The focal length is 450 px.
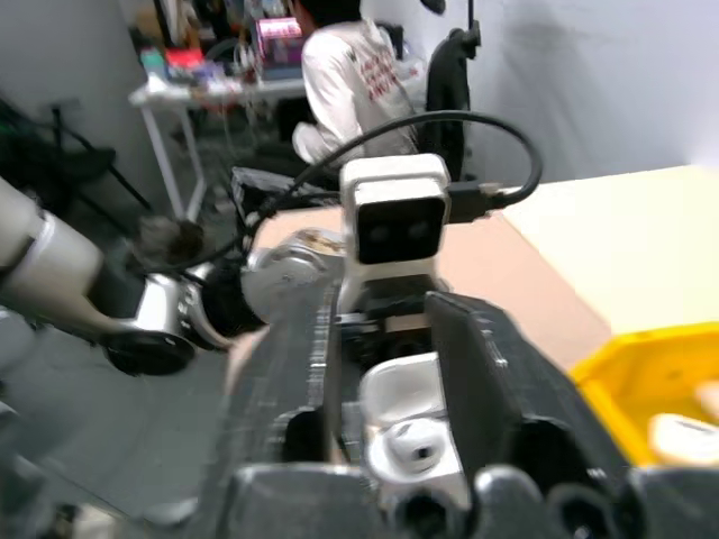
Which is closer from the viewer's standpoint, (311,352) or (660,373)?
(311,352)

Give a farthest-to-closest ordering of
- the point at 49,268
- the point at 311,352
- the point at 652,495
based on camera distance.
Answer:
the point at 49,268, the point at 311,352, the point at 652,495

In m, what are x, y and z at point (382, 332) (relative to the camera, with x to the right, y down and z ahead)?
(0.013, 0.029, 0.202)

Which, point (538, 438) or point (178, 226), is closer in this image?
point (538, 438)

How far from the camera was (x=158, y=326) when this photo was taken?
318 mm

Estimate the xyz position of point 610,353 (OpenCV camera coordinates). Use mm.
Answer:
(186, 60, 318)

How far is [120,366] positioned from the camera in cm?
33.8

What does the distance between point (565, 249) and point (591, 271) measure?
0.052 metres

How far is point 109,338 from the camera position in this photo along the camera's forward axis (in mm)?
317

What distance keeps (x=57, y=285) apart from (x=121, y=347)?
63 mm

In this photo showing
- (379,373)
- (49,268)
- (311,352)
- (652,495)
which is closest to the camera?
(652,495)

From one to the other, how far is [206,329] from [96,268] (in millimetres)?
86

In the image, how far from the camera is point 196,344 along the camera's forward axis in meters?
0.339

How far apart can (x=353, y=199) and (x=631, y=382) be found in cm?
28.6

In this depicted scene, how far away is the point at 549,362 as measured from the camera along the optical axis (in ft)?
0.228

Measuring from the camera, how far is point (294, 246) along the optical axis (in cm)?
29.5

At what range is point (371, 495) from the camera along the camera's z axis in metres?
0.047

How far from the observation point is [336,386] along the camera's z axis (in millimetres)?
70

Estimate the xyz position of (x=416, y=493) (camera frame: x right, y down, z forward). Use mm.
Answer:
(8, 27, 53)

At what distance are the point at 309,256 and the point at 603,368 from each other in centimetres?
23.1

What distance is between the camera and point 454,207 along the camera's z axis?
7.94 inches

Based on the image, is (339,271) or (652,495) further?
(339,271)

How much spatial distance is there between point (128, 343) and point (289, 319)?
0.941 feet
